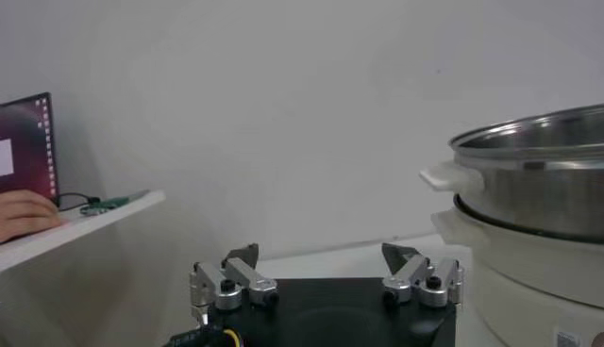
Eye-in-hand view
- true distance the steamer at (x=533, y=178) to point (x=578, y=325): 0.125 m
- depth of the steamer at (x=533, y=178): 0.243 m
- point (x=217, y=139) camera depth: 0.681 m
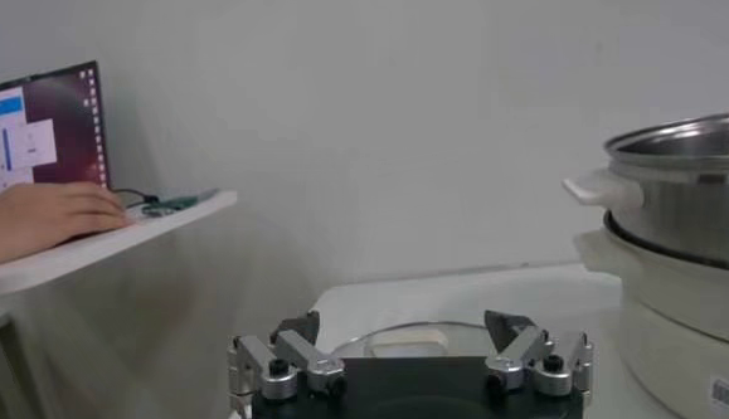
- true distance the laptop at (x=39, y=131) to point (x=40, y=107): 0.042 m
- depth of the laptop at (x=39, y=131): 0.753 m
- point (x=40, y=107) camera depth: 0.754 m
